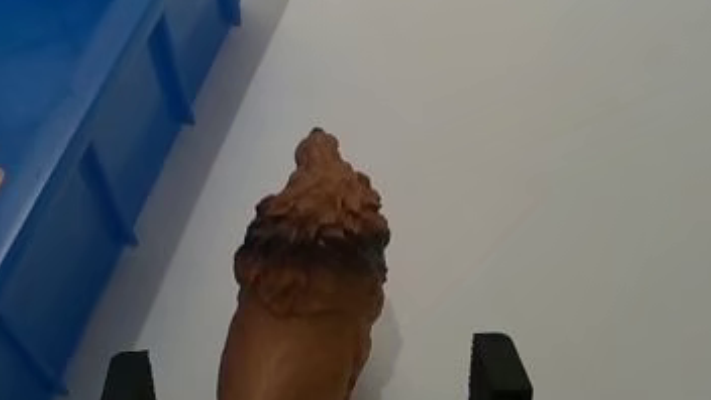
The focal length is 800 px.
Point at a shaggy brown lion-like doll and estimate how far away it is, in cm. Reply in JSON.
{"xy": [303, 326], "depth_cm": 16.4}
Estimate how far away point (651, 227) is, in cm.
23.8
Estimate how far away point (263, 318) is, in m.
0.166
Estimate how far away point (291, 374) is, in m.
0.161
